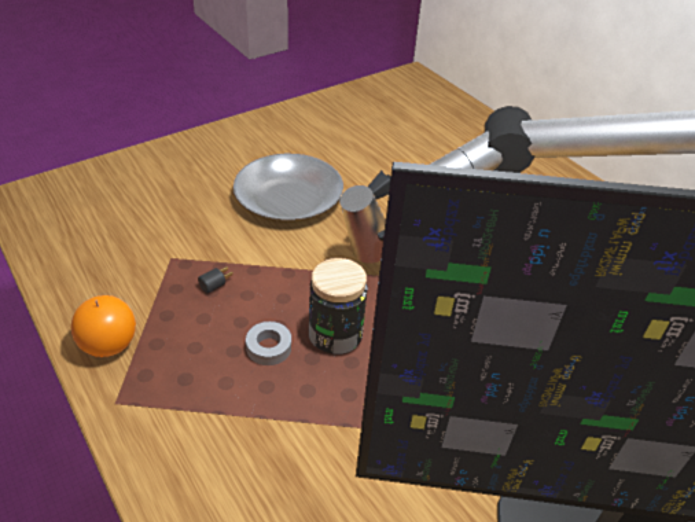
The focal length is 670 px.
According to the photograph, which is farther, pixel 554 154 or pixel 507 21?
pixel 507 21

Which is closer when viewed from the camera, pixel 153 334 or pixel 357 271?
pixel 357 271

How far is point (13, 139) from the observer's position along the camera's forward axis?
2.386 metres

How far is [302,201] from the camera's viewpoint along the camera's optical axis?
1.100m

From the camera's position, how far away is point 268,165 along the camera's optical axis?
1140mm

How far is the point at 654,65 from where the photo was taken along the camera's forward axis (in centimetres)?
103.9

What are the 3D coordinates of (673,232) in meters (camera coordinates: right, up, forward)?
(0.178, 0.015, 0.373)

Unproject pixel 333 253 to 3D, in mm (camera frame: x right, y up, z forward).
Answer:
(-22, 11, 1016)

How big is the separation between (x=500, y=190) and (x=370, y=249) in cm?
57.1

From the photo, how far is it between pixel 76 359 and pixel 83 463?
74.2cm

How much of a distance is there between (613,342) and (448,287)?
0.115 metres

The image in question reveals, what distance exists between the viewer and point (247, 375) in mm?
837

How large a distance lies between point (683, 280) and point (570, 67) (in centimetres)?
86.3

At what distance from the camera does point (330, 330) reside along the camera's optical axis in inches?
32.81

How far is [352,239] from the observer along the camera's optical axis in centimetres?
93.4

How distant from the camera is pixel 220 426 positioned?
780 millimetres

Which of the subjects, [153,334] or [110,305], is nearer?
[110,305]
